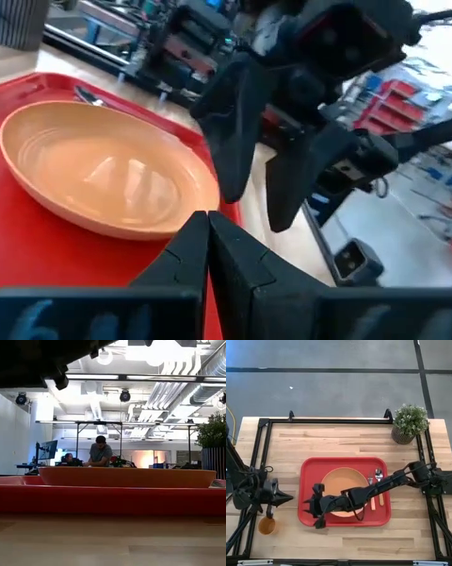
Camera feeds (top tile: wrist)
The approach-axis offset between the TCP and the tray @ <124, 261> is 4.9 in.
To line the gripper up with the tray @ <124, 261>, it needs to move 2.4 in to the left.
